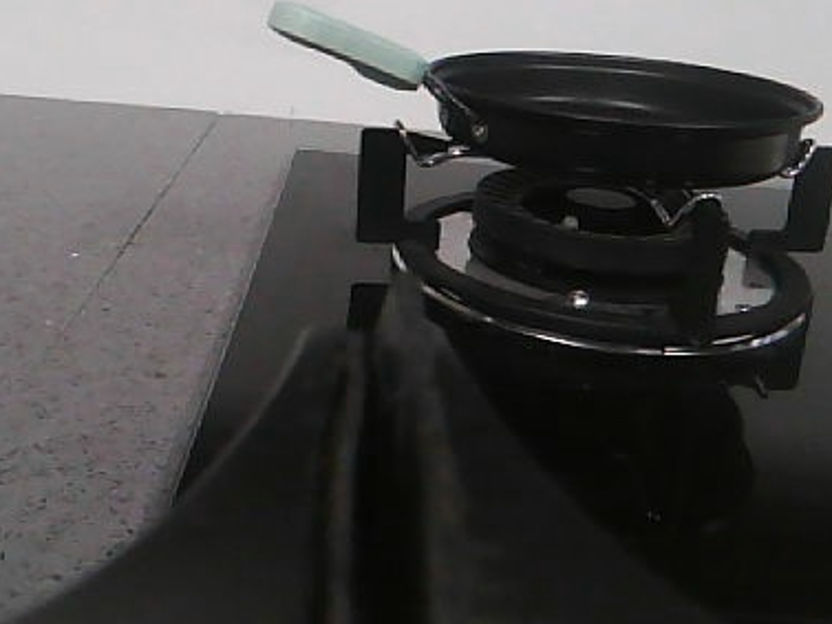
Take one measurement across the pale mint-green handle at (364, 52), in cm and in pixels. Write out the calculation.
True span ≈ 5.8 cm
Opposite edges: (269, 13), (422, 77)
Apparent span = √((422 - 269)² + (77 - 13)²) = 166 px
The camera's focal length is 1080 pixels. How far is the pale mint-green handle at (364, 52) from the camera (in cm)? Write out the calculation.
Depth = focal length × true span / apparent span = 1080 × 5.8 / 166 = 37.7 cm
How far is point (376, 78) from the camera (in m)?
0.377
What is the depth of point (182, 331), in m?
0.403
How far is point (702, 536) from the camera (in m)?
0.297
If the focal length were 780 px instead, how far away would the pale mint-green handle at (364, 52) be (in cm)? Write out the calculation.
Depth = focal length × true span / apparent span = 780 × 5.8 / 166 = 27.3 cm
